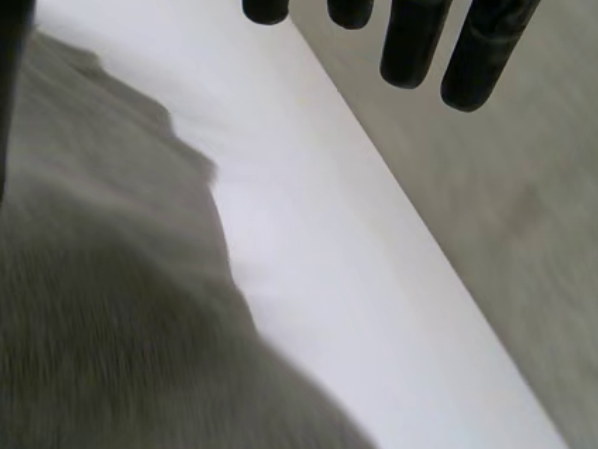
Operator: the depth at the spot at pixel <315, 294> in centimetres?
Robot: About 39.4 cm
Operator: How far away does the spot at pixel <136, 84> sit from the point where this was shot in centimetres?
Robot: About 38.5 cm
Operator: Work out how far the spot at pixel <566, 98> is from the camera's viewpoint. Use centimetres.
Robot: About 62.5 cm
